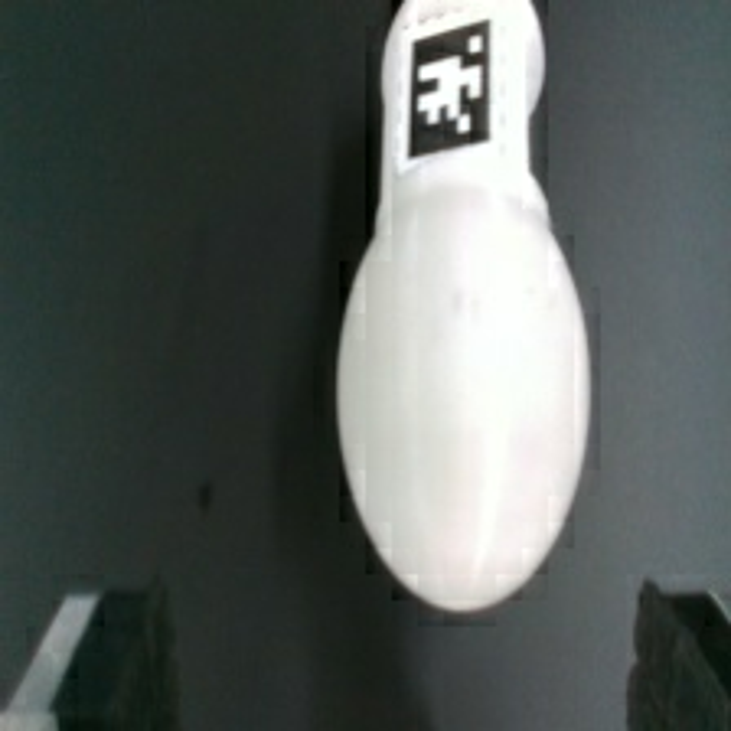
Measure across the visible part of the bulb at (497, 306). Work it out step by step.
Real size ≈ 5.3 cm
Edge pixels: (347, 306), (579, 306)
Size in pixels = 579 − 347 = 232 px
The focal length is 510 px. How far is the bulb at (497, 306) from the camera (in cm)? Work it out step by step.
Depth = focal length × real size ÷ size in pixels = 510 × 5.3 ÷ 232 = 11.7 cm
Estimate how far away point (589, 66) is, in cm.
17.4
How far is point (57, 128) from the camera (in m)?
0.169
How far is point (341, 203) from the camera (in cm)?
16.7
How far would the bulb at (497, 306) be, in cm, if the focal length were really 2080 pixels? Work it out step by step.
Depth = focal length × real size ÷ size in pixels = 2080 × 5.3 ÷ 232 = 47.5 cm
